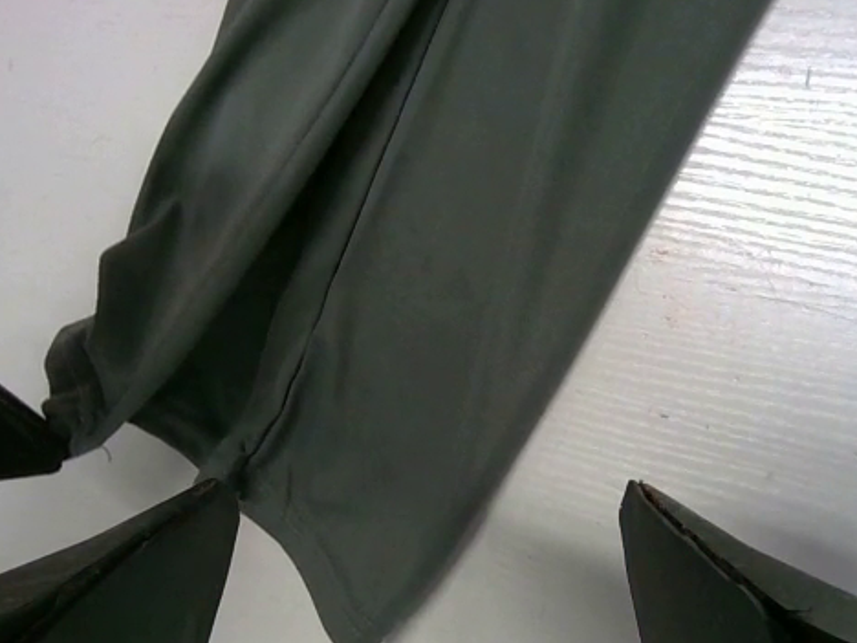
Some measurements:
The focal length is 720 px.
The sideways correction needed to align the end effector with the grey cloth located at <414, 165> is 0.4 inches to the left.
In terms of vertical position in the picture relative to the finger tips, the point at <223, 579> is further down.
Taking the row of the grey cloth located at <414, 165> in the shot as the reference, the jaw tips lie below it.
